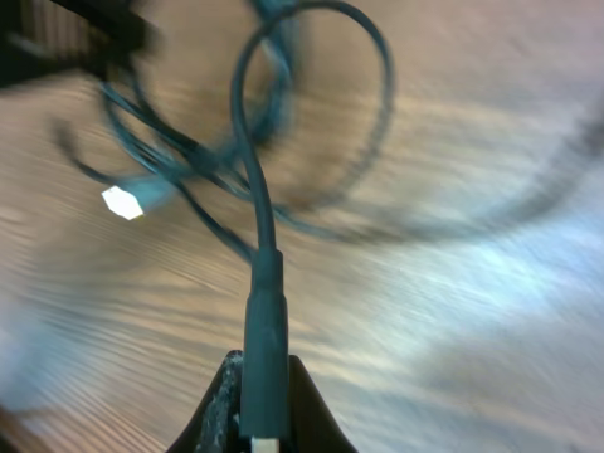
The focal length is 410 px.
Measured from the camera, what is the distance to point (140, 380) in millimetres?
316

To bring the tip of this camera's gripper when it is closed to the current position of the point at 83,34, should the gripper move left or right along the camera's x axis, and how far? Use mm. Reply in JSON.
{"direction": "left", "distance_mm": 94}

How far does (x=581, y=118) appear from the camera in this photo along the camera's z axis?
22.7cm

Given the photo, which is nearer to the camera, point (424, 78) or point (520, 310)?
point (520, 310)

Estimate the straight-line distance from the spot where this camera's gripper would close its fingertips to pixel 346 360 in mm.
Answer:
168

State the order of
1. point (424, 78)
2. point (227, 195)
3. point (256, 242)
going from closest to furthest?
point (424, 78), point (256, 242), point (227, 195)

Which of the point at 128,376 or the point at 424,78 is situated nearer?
the point at 424,78

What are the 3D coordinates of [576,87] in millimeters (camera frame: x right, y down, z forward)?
(150, -76, 231)

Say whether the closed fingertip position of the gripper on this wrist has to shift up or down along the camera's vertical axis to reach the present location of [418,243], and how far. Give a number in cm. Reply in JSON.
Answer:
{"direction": "up", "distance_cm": 2.4}

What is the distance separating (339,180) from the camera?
0.916ft

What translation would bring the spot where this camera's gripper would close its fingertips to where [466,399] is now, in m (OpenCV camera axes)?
(0.093, 0.058, 0.128)

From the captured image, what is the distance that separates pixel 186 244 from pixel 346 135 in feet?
0.494

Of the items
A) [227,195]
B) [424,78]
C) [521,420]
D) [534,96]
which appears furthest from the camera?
[227,195]

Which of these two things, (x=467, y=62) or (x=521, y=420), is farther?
(x=467, y=62)

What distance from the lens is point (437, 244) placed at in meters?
0.245

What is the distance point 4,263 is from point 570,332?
0.512m

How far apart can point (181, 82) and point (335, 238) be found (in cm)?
21.2

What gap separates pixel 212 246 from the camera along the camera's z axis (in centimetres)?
31.2

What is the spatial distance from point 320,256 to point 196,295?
0.105m

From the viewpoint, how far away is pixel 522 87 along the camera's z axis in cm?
24.3

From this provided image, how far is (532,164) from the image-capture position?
0.233 m

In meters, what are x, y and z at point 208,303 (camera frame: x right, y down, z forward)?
(-0.071, 0.058, 0.303)

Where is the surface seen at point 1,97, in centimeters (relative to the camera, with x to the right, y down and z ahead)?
(-39.5, -17.0, 50.9)

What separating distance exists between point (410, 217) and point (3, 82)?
0.712 ft

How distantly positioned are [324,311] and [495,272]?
102mm

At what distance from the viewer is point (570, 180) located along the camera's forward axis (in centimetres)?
22.4

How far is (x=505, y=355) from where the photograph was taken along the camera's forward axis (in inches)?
8.65
